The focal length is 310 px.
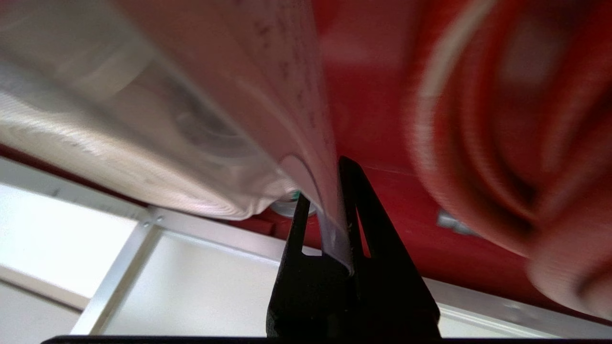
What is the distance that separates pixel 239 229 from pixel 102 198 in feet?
0.563

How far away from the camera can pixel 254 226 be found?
447 millimetres

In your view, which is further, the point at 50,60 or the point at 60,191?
the point at 60,191

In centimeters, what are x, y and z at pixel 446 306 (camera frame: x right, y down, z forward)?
(15.9, 15.4, 34.6)

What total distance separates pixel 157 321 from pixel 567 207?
0.451 m

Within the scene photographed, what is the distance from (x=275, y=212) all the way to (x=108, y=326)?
0.868ft

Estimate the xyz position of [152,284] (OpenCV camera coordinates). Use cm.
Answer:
(-20.8, 15.6, 42.2)

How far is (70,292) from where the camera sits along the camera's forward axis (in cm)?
48.4

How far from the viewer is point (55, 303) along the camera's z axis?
1.622 ft

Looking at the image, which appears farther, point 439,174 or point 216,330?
point 216,330

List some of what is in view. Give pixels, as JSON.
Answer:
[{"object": "card", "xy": [296, 95]}]

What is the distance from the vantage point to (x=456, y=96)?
114 mm

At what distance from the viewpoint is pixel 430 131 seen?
0.123 metres

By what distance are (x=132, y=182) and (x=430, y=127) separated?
1.146 ft

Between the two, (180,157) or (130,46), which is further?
(180,157)

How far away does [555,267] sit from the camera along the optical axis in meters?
0.122

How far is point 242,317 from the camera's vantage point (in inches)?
15.44

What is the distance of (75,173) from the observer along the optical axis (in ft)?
1.132
